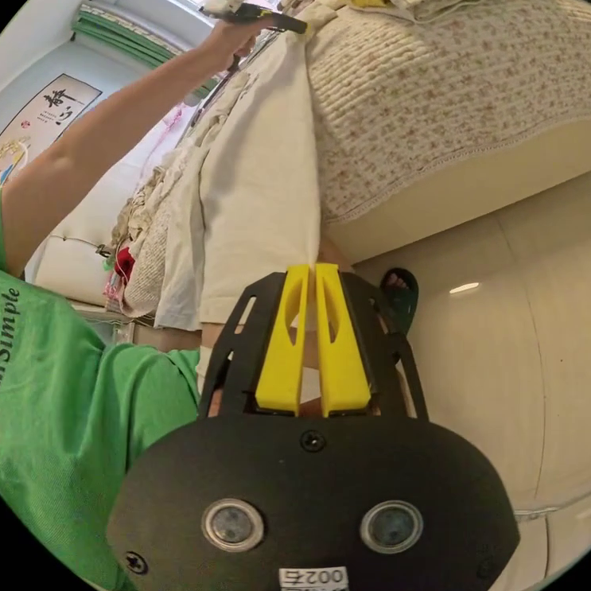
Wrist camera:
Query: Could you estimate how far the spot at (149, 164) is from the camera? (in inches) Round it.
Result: 59 in
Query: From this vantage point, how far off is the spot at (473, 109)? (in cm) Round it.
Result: 18 cm
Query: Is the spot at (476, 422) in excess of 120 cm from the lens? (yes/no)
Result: no
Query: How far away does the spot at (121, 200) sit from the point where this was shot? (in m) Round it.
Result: 1.37 m
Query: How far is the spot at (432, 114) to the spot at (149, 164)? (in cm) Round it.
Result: 215 cm
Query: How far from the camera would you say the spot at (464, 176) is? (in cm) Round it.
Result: 33 cm
